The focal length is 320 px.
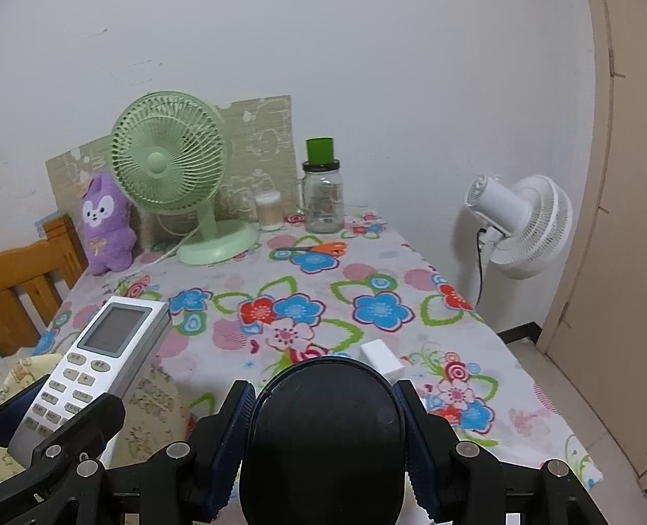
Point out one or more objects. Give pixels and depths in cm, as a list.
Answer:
- flowered bench [325, 285]: 46.9 cm

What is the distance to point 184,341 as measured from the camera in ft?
1.232

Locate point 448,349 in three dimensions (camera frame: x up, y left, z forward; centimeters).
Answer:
(-9.7, -14.5, 33.8)

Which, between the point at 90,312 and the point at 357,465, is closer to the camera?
the point at 357,465

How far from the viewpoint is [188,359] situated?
13.74 inches

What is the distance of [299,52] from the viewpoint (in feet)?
1.888

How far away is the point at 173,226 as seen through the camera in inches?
26.77

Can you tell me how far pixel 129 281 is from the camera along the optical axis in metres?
0.528

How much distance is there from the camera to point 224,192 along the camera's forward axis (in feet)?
2.245

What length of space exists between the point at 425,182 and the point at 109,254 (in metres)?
0.760

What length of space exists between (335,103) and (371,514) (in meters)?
0.718

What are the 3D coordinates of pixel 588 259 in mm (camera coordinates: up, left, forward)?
(57, -992, 898)

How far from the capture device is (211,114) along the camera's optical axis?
418mm

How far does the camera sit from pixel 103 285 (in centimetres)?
53.1

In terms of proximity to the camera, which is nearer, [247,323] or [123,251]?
[247,323]

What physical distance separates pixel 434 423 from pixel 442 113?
79.8cm

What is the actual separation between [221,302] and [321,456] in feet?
1.291

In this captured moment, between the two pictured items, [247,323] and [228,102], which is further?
[228,102]
